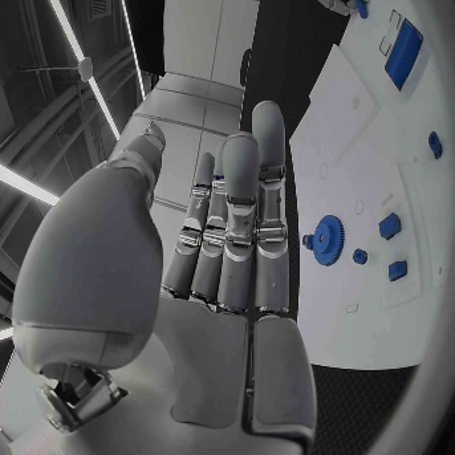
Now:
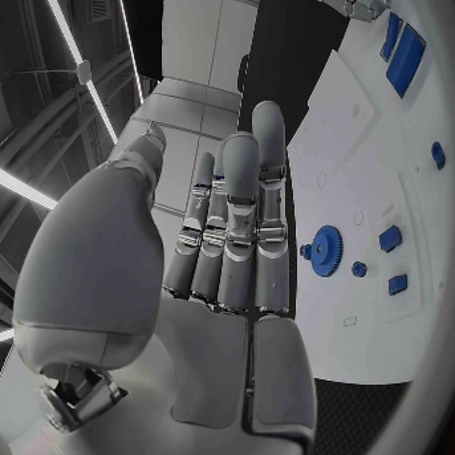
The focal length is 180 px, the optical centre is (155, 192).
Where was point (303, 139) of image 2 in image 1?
[305, 132]
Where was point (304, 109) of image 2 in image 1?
[306, 102]
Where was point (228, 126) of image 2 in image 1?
[231, 121]
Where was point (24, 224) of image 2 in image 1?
[28, 221]
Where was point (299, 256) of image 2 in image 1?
[301, 246]
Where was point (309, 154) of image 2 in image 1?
[311, 147]
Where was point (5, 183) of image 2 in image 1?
[9, 181]
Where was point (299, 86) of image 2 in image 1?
[300, 80]
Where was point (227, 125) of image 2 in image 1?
[230, 119]
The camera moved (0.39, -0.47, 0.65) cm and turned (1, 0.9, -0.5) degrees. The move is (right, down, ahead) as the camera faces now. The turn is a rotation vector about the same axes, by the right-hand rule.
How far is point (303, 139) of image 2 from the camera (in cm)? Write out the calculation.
In image 1: (305, 132)
Lens distortion: too large to triangulate
Depth by eye ~ 30.2 cm
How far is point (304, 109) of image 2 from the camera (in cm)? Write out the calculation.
In image 1: (306, 102)
Lens distortion: too large to triangulate
Depth by eye ~ 30.7 cm
